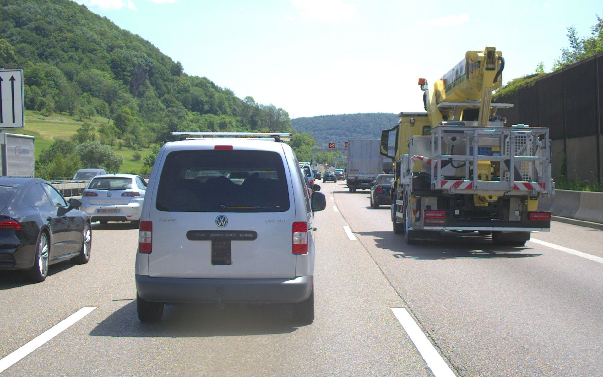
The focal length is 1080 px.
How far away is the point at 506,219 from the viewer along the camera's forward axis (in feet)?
66.8

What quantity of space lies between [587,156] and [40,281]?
98.9ft

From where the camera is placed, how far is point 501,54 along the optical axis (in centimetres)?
1937

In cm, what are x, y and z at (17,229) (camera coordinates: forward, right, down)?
(1319, -346, 54)

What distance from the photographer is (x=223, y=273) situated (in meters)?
9.66

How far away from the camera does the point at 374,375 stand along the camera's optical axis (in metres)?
7.96

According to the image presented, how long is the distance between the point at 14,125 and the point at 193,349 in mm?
21671

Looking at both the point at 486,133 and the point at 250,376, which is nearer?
the point at 250,376

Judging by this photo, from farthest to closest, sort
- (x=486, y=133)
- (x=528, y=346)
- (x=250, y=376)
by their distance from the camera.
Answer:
(x=486, y=133)
(x=528, y=346)
(x=250, y=376)

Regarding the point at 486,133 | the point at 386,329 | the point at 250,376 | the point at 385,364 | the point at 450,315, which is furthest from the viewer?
the point at 486,133

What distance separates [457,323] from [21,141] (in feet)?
69.2

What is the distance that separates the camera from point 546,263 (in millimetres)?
18042

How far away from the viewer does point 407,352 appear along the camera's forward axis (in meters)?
9.02

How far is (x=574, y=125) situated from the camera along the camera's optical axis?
139ft

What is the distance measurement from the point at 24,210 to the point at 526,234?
11.2 meters

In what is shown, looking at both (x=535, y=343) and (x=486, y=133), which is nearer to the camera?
(x=535, y=343)

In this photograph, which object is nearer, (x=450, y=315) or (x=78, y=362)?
(x=78, y=362)

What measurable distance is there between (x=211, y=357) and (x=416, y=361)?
1686 millimetres

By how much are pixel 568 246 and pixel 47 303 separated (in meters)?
12.6

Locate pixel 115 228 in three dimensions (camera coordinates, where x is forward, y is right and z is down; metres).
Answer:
(27.41, -4.68, 1.10)

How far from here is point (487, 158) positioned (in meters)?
18.9

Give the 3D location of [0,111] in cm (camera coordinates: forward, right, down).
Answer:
(2948, -820, -200)

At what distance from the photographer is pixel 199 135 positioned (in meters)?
10.6
